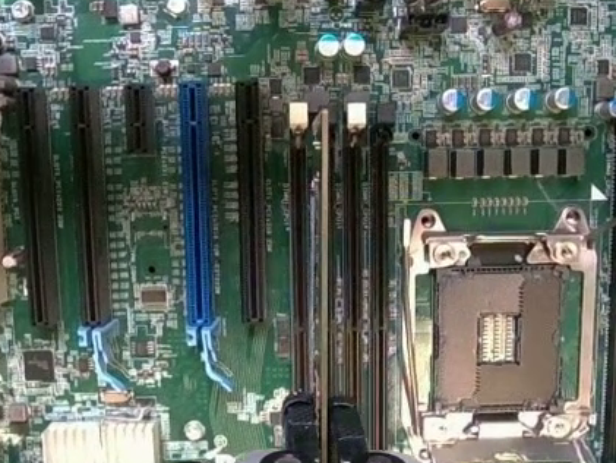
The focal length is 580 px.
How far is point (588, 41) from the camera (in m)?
0.21
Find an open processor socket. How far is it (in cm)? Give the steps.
Location: (504, 327)
Edge pixels: (501, 235), (501, 441)
Size in the image = 441 - 235 = 206 px
Real size: about 8.2 cm
Depth = focal length * real size / size in the image = 580 * 8.2 / 206 = 23.1 cm
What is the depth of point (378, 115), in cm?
20.1
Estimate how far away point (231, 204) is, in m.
0.22
